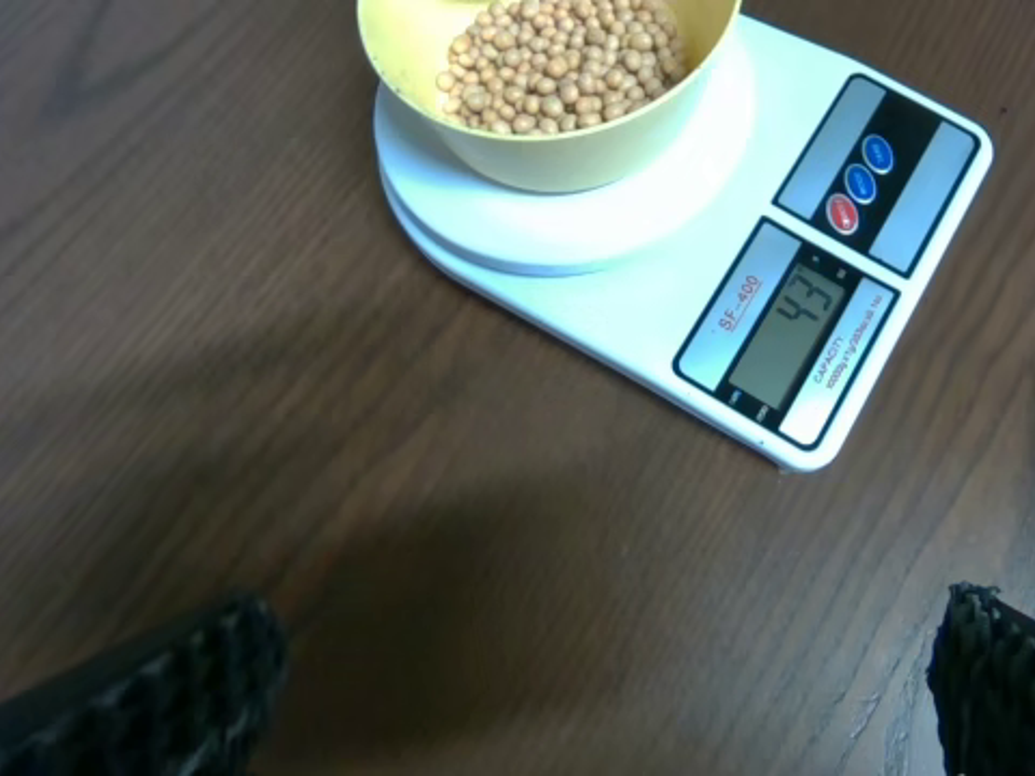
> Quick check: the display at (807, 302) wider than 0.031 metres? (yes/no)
no
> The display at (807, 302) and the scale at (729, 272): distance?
around 2.9 centimetres
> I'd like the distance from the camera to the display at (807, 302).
around 24.3 centimetres
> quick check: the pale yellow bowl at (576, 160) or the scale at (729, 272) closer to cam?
the pale yellow bowl
